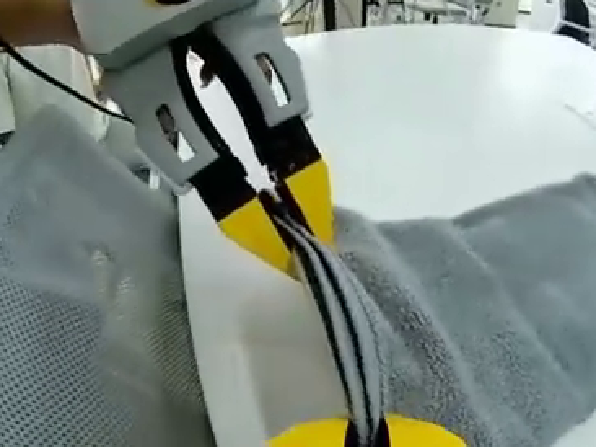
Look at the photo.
Give the range difference of the white table at <471, 111> relative to the surface at <163, 392>. Answer in a sentence. Answer: Along the optical axis, the white table at <471, 111> is offset behind the surface at <163, 392> by 7.5 inches.
Tell me by how much the surface at <432, 51> is farther from the camera than the surface at <556, 410>. Answer in a sentence. Answer: The range offset of the surface at <432, 51> beyond the surface at <556, 410> is 16.8 inches.
Please tell me whether the surface at <197, 105> or the surface at <447, 49> is farther from the camera. Answer in a sentence. Answer: Of the surface at <197, 105> and the surface at <447, 49>, the one farther from the camera is the surface at <447, 49>.
is the surface at <152, 74> closer than 8 inches to the camera Answer: yes
how far apart the surface at <241, 51> and the surface at <197, 105>
Answer in a sentence. Answer: The distance separating the surface at <241, 51> and the surface at <197, 105> is roughly 1.2 inches.
depth from camera for the surface at <241, 51>
Answer in a sentence. Answer: Along the camera's viewing axis, the surface at <241, 51> is 5.7 inches out.
